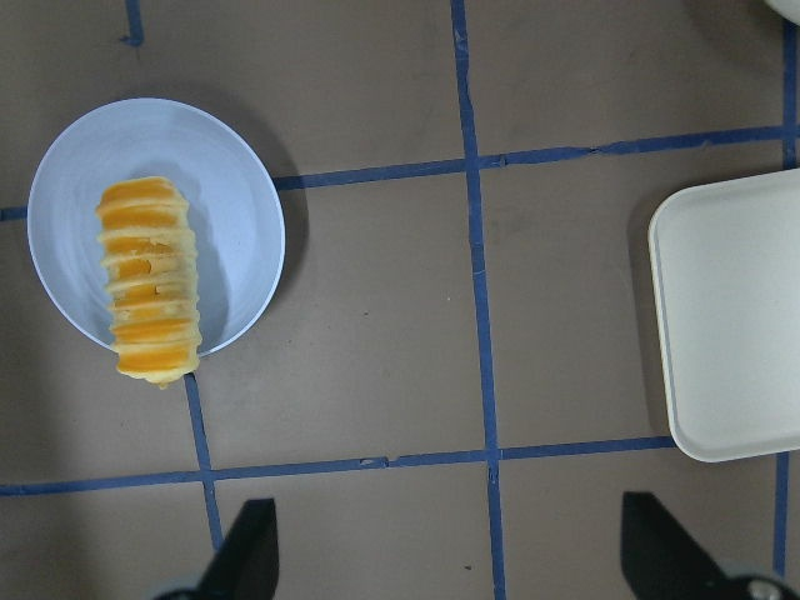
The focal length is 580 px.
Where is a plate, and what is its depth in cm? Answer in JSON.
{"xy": [723, 238], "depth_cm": 44.5}
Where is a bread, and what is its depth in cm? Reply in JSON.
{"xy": [145, 238], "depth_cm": 42.1}
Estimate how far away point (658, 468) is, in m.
0.481
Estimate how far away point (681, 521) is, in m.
0.488
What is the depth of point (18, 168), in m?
0.463
